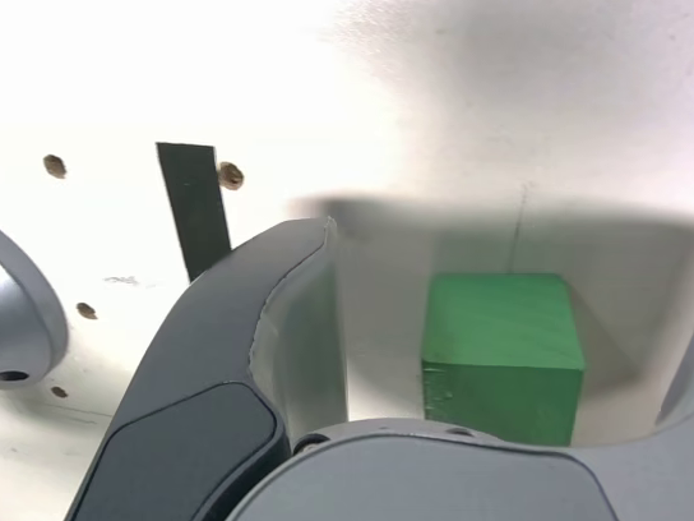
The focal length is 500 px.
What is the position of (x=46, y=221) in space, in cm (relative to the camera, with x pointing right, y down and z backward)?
(-11.2, -1.4, -18.1)

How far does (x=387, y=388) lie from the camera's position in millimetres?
194

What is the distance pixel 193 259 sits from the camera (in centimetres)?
17.7

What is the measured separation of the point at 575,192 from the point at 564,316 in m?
0.034

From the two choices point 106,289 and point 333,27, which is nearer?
point 333,27

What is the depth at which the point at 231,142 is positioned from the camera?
0.148 meters

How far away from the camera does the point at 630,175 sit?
0.131 metres

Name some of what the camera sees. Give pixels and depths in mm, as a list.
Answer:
- green cube (504, 355): 127 mm

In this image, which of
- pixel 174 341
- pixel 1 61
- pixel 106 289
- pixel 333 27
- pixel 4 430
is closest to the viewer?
pixel 174 341

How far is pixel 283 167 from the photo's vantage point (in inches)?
5.90

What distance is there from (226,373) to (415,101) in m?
0.089

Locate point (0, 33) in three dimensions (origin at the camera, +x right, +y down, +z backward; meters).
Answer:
(-0.102, -0.067, -0.143)

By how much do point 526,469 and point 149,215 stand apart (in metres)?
0.149

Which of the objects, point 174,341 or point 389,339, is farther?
point 389,339

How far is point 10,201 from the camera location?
0.585 feet

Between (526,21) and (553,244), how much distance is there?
6.2cm

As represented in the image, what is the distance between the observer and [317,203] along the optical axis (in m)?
0.155

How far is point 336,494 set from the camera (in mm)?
55
